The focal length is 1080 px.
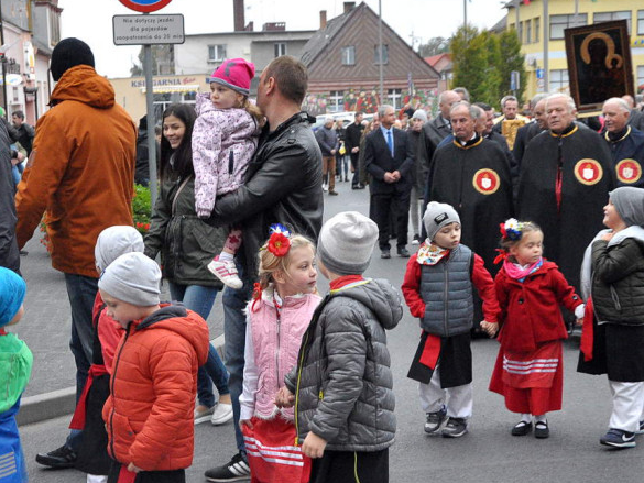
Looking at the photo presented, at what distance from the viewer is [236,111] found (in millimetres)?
5362

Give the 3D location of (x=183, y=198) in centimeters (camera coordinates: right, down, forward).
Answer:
(-89, -28, 694)

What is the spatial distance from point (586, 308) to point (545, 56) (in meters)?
38.5

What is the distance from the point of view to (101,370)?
182 inches

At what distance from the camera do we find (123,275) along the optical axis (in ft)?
13.1

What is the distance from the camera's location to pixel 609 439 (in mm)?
6384

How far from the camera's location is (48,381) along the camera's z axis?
7.68 meters

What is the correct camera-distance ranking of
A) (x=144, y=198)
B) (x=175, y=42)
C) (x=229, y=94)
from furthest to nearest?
(x=144, y=198), (x=175, y=42), (x=229, y=94)

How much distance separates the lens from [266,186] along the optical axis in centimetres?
523

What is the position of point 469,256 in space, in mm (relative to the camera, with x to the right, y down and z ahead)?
(914, 97, 6858)

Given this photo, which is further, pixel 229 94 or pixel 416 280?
pixel 416 280

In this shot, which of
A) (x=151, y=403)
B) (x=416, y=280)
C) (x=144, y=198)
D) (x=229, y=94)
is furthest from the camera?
(x=144, y=198)

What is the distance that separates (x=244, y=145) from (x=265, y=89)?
0.97ft

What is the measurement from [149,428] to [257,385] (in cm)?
102

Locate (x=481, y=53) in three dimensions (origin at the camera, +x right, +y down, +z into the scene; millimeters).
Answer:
(8550, -10133, 59545)

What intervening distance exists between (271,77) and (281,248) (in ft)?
3.81

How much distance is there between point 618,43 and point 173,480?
29.1 ft

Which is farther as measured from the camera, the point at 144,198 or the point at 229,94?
the point at 144,198

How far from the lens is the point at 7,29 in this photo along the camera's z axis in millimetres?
48000

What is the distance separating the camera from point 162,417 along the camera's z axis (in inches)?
153

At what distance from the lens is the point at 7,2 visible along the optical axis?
59.9 metres

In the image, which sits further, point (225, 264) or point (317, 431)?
point (225, 264)

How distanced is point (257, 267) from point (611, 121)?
219 inches
